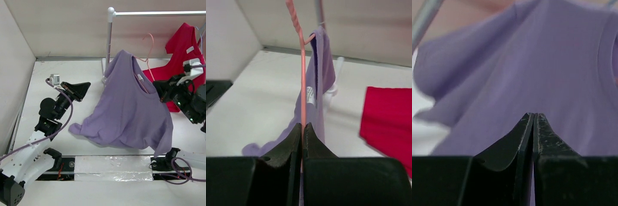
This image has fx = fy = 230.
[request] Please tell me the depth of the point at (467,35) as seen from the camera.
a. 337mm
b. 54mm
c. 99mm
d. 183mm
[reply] a.
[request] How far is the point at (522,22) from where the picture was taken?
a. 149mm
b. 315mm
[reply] b.
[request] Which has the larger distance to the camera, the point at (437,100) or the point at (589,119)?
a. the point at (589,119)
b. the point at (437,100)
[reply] b.
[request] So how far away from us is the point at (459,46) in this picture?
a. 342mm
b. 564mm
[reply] a.
